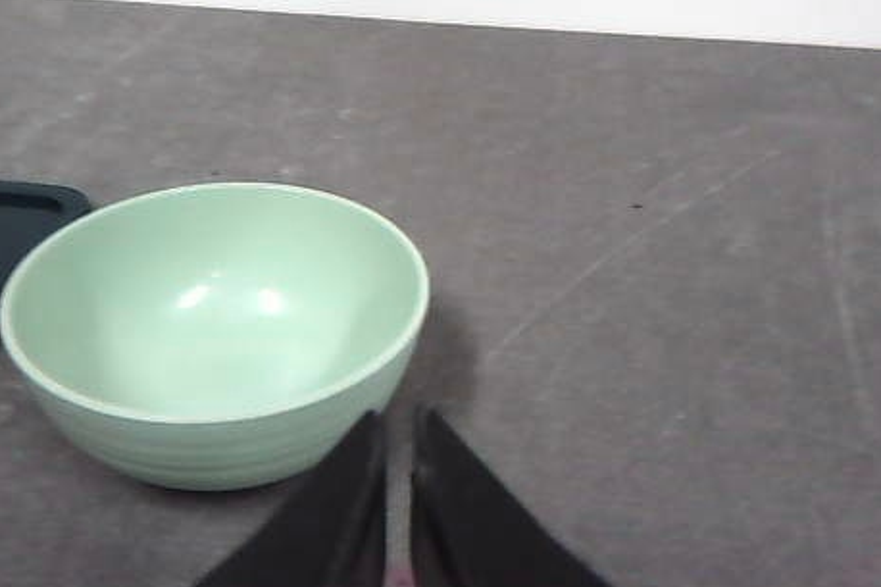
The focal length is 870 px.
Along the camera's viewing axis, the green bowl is 0.35m out.
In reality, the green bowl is 0.12m wide.
